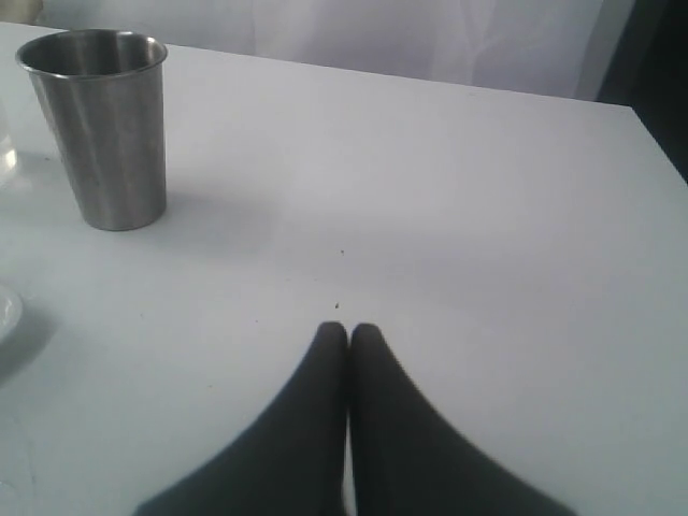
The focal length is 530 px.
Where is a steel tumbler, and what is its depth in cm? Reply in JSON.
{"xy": [102, 128], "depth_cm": 33.8}
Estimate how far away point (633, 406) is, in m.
0.31
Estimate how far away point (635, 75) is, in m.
0.73
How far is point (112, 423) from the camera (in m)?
0.27
